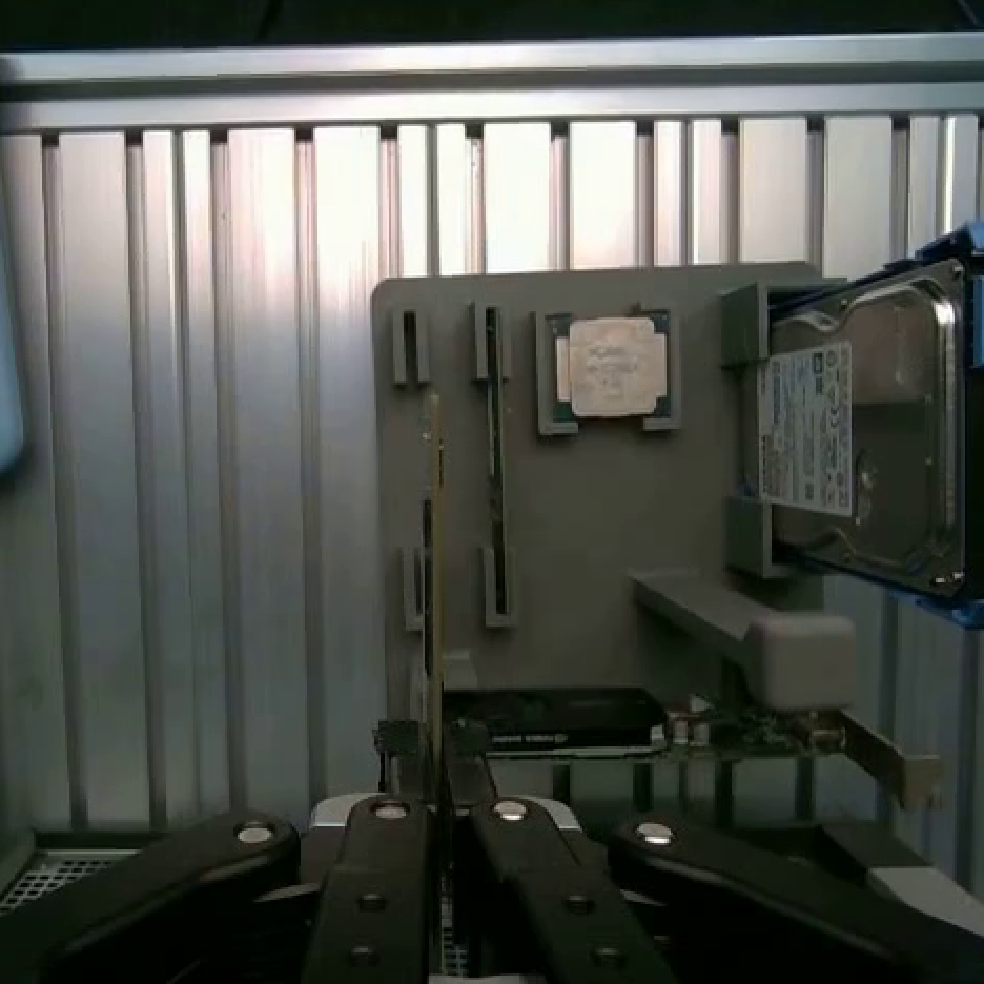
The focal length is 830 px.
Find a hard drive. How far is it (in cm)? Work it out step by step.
Position in the image: (886, 436)
Opposite edges: (891, 272), (891, 583)
Span in pixels = 583 - 272 = 311 px
Real span ≈ 10.2 cm
Distance = focal length · real span / span in pixels = 830 · 10.2 / 311 = 27.2 cm
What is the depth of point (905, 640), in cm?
39.8
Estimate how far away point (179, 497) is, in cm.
39.4
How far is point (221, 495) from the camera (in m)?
0.394
